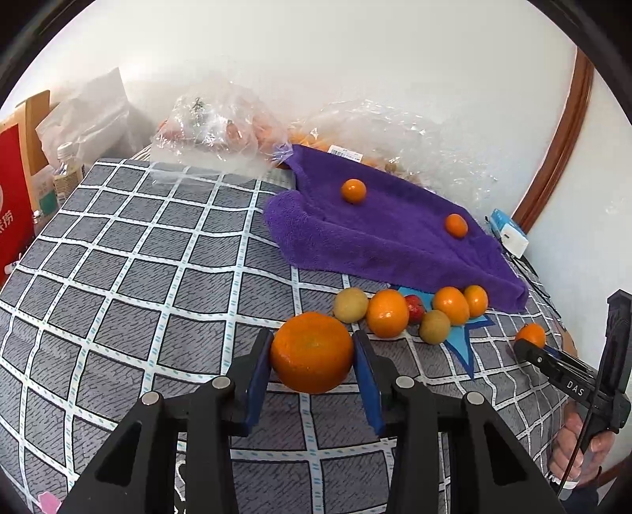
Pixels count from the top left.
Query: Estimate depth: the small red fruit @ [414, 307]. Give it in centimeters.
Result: Roughly 17.1 centimeters from the viewpoint.
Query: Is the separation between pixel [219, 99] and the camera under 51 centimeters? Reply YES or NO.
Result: YES
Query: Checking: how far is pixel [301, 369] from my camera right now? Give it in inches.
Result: I'd say 3.7 inches.
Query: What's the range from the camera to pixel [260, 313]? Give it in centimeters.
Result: Roughly 14.6 centimeters.
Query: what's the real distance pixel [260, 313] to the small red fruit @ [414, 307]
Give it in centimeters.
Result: Best guess: 11.2 centimeters.
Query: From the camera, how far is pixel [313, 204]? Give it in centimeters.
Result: 23.5 centimeters or so.
